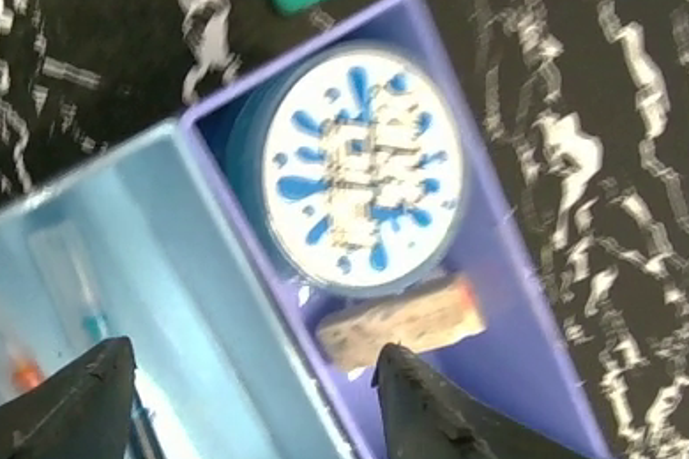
(1) Which way to the purple tray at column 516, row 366 from the tool tip, left or right?
Solution: Right.
(2) What is the lateral distance, with direction, from the gripper tips to the beige eraser in m? No need to be exact.
Solution: 0.06 m right.
(3) Can you tell how far the beige eraser is from the camera in m? No need to be exact.
Solution: Around 0.23 m.
(4) Determine how far the end effector tips are from the round blue-white tin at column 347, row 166. Answer in m. No need to be exact.
Solution: Around 0.05 m.
